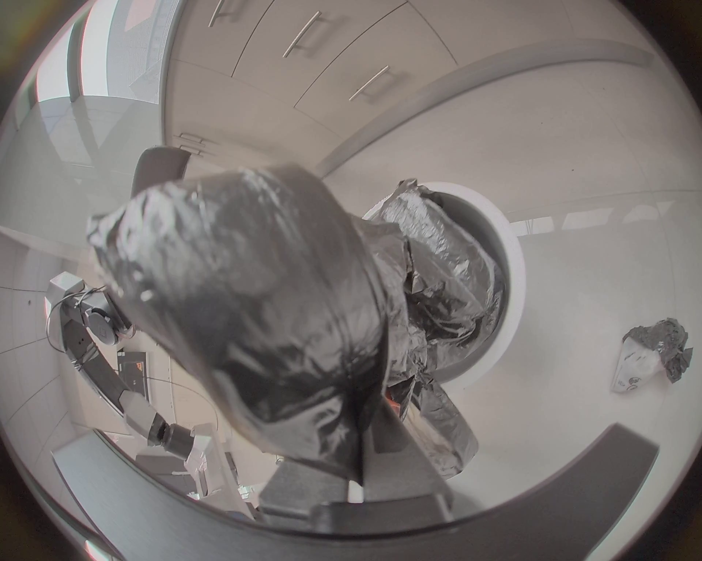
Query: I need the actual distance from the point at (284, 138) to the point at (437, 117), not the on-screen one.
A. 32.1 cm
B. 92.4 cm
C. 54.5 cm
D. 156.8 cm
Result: C
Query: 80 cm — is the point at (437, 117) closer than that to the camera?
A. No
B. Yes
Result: B
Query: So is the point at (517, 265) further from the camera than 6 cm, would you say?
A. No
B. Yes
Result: B
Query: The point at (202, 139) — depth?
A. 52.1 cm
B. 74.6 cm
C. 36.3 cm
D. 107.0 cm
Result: A
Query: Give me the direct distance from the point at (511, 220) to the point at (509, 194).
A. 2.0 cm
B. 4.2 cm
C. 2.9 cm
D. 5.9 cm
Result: D
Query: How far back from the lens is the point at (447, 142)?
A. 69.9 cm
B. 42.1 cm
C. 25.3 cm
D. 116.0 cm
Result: B
